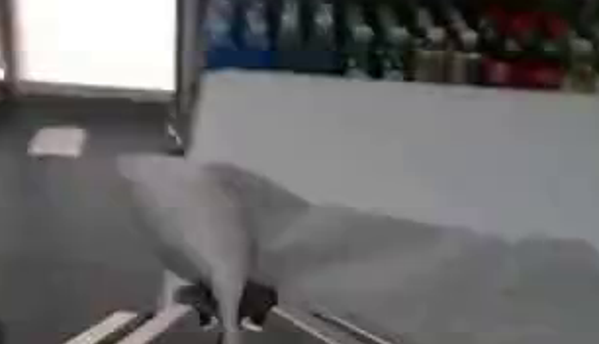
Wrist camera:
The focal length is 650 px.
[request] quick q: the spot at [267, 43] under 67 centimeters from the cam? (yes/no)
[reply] No.
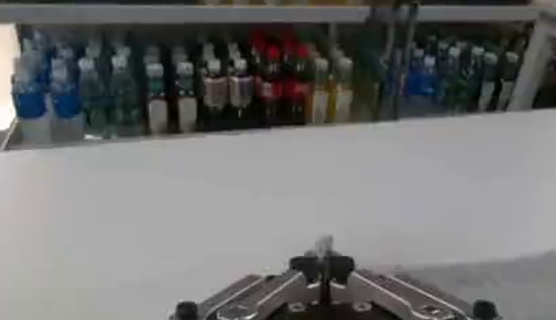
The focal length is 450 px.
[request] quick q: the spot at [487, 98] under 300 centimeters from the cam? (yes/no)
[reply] Yes.
